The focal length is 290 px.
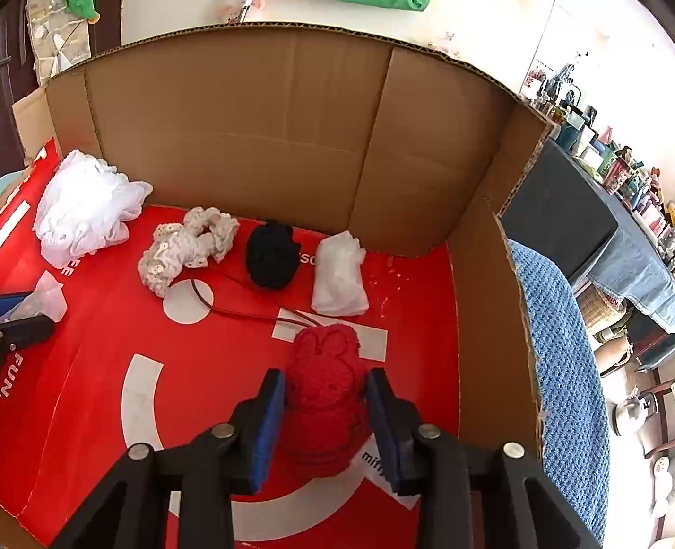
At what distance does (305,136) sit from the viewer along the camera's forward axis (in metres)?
0.153

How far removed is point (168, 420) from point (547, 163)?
114.5 cm

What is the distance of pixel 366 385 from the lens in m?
0.115

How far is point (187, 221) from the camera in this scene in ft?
0.570

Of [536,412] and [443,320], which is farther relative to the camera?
[443,320]

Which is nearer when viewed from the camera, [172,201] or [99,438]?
[99,438]

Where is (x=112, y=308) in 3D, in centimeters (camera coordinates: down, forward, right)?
(1.7, 14.1, -14.0)

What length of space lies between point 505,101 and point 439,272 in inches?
4.51

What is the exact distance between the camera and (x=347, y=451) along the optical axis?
10.2cm

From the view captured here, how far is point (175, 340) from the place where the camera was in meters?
0.140

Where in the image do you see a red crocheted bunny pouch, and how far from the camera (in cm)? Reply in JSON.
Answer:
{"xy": [326, 396], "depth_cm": 11.0}

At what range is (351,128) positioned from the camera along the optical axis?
5.74 inches

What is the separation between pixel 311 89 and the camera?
0.131 meters

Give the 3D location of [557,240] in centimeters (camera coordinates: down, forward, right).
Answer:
(-11.9, 67.9, 65.6)

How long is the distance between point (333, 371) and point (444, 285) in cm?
9.4

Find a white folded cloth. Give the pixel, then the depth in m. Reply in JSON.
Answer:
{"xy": [339, 276], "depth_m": 0.167}

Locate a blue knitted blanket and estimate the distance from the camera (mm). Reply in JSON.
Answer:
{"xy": [558, 354], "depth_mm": 186}

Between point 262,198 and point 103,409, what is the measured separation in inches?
6.52

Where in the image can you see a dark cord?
(235,314)

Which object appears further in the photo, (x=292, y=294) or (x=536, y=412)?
(x=292, y=294)

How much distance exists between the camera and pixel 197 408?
120 millimetres
